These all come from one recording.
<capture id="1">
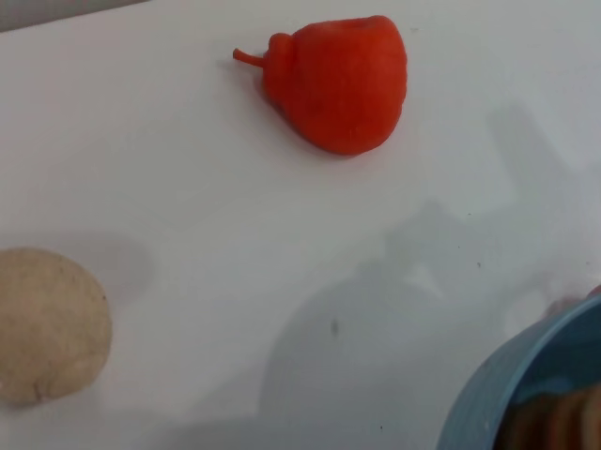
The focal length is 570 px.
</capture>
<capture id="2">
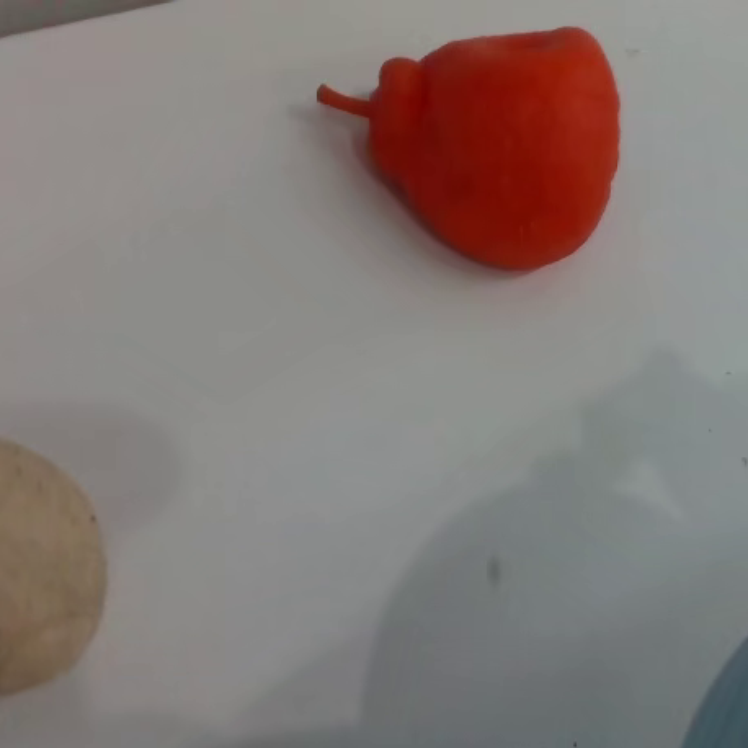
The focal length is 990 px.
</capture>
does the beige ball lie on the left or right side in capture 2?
left
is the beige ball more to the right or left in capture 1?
left
